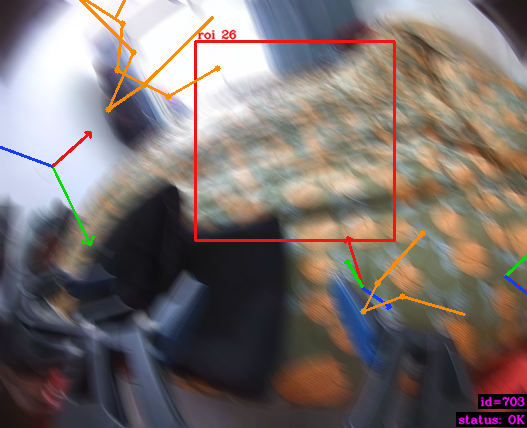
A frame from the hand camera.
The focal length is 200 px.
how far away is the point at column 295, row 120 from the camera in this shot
486 millimetres
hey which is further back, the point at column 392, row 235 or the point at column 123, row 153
the point at column 123, row 153
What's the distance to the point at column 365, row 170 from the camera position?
246 millimetres
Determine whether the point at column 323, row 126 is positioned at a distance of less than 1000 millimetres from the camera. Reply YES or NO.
YES
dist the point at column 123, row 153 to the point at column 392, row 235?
3002 millimetres
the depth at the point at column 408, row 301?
120 millimetres
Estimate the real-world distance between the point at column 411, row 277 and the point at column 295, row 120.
482 millimetres
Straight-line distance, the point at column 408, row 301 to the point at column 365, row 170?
185 millimetres
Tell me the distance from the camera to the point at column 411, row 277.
131 millimetres
